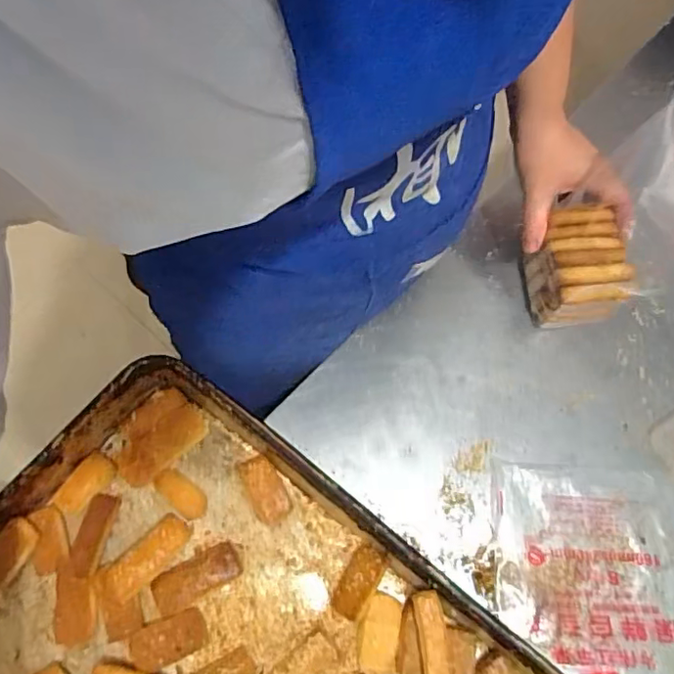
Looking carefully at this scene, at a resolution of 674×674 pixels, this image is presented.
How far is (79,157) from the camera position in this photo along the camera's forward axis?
18.5 centimetres

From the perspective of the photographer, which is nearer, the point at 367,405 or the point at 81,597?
the point at 81,597

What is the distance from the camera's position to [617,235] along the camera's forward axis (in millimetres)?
529

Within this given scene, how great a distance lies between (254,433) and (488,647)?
0.839ft

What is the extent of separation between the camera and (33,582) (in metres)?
0.48

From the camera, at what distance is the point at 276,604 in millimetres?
475

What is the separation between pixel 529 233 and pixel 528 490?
23.7 centimetres

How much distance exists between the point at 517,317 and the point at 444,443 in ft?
0.49

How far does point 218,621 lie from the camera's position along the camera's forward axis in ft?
1.53

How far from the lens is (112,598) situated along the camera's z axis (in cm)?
45.9

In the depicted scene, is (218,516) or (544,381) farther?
(544,381)

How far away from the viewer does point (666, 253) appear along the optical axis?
1.956 ft

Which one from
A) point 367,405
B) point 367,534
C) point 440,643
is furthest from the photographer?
point 367,405

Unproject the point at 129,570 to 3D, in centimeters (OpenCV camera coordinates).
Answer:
(-16.2, 18.4, 45.9)

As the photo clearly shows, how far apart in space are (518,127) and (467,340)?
203 mm

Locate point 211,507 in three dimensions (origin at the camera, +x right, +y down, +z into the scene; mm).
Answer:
(-107, 147, 501)

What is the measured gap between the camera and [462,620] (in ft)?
1.53

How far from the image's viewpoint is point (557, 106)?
0.51m

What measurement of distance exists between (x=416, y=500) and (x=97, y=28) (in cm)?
43.8

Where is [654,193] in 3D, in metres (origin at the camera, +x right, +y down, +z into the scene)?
(0.347, -0.155, 0.621)

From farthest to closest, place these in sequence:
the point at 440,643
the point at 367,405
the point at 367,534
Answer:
the point at 367,405, the point at 367,534, the point at 440,643

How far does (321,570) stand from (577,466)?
0.25m
